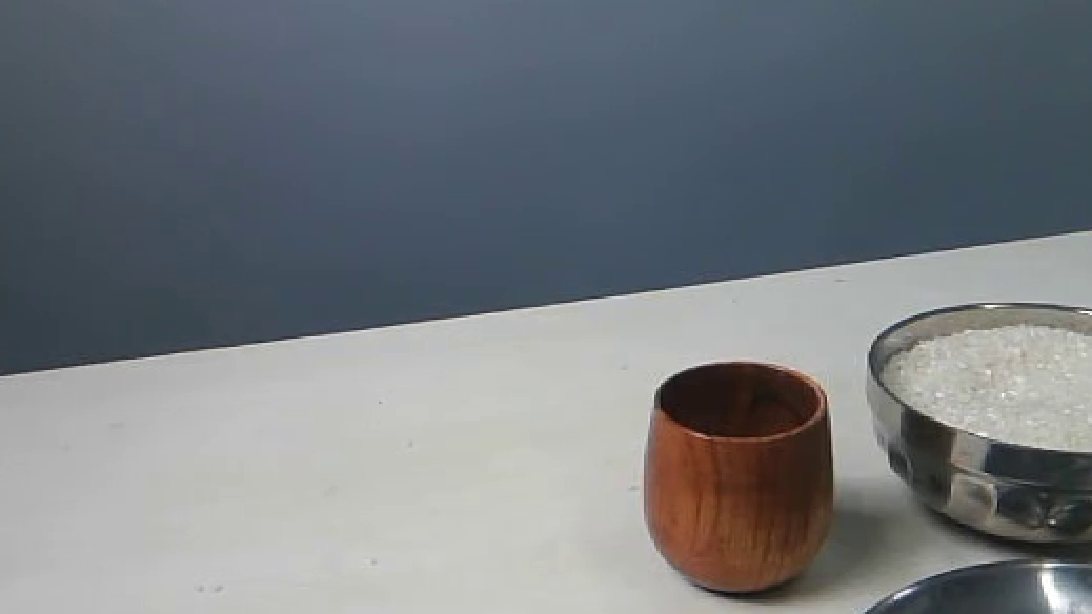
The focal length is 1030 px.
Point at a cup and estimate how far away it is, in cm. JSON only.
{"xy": [737, 474], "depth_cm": 37.8}
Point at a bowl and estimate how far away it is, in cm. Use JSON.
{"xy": [1032, 419], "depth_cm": 40.7}
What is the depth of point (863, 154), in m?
1.008
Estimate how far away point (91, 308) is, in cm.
98.5
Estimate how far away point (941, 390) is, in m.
0.444
